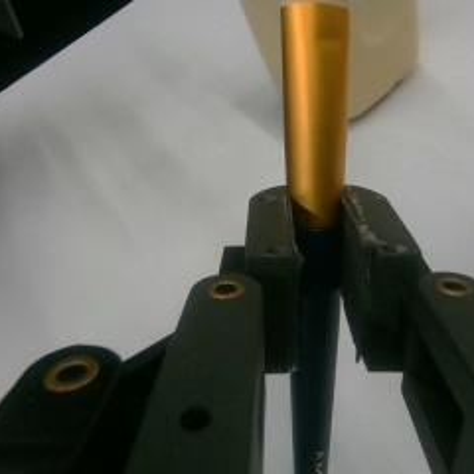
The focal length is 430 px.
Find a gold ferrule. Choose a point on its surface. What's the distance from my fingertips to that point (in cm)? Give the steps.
Where the fingertips would meet: at (317, 261), depth ≈ 11.2 cm
Gold ferrule: at (315, 22), depth ≈ 8.0 cm
Forward = object depth − fingertip depth = 8.0 − 11.2 = -3.2 cm
Right of the fingertips ≈ -0.3 cm
Down from the fingertips ≈ -4.7 cm
Distance = √(forward² + right² + down²) = √((-3.2)² + (-0.3)² + (-4.7)²) = 5.7 cm
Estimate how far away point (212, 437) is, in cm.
4.6
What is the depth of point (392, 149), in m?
0.264
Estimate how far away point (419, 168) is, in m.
0.250
